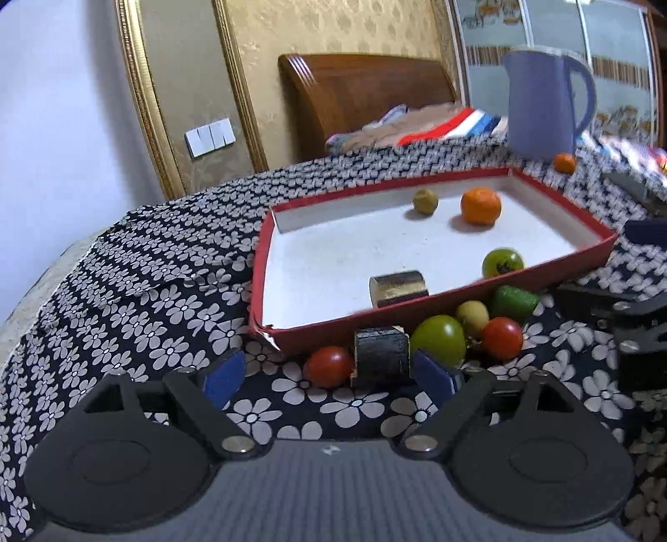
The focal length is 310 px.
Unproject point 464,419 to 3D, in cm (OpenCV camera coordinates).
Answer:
(3.3, 3.5, 6.5)

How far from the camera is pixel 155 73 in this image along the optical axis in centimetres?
69.0

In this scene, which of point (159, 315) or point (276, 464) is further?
point (159, 315)

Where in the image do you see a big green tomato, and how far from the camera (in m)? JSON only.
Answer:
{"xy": [439, 340], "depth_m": 0.169}

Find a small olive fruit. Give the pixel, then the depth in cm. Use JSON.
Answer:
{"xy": [425, 201], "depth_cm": 32.2}

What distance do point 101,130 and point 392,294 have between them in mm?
1004

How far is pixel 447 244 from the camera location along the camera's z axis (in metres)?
0.283

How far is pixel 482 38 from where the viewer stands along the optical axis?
2360mm

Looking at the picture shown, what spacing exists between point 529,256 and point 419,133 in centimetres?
110.6

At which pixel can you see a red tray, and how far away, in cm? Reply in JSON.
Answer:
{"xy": [437, 304], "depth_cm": 19.0}

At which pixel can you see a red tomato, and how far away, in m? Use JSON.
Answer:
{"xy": [328, 366], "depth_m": 0.177}

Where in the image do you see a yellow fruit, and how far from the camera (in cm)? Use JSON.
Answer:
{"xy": [472, 314], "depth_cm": 18.2}

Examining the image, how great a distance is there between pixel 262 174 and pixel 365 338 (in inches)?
21.81

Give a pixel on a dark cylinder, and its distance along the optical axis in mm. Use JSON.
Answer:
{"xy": [381, 352], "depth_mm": 165}

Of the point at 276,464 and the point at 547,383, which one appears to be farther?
the point at 547,383

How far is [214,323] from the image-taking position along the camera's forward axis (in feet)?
0.827

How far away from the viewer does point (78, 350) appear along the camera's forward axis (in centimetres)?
25.1

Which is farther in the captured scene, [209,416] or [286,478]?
[209,416]

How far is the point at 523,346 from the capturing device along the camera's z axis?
17.4 cm

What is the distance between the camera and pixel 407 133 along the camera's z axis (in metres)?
1.138

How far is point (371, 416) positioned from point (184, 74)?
3.508 ft

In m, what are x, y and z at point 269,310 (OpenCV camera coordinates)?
(-0.045, 0.025, 0.232)

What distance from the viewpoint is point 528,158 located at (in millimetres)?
486
